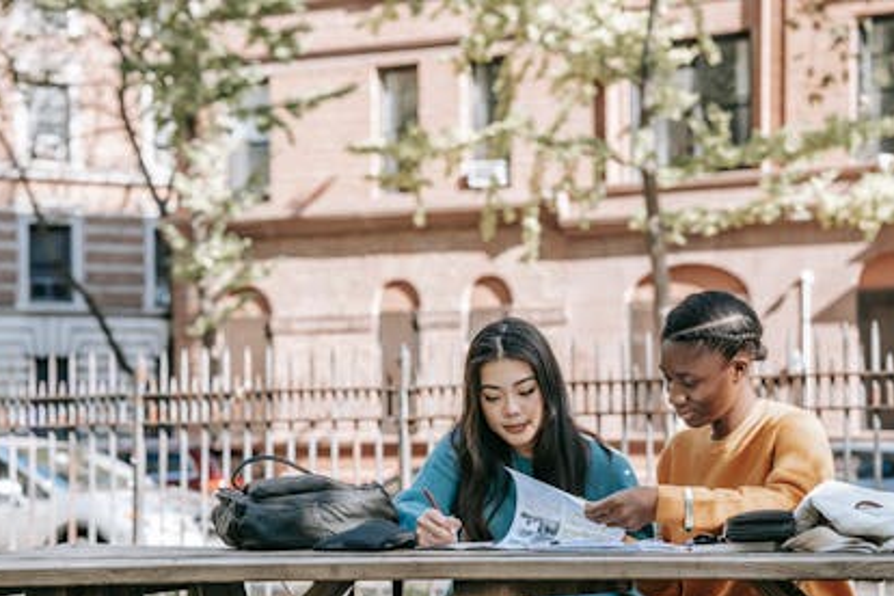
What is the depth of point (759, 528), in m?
4.10
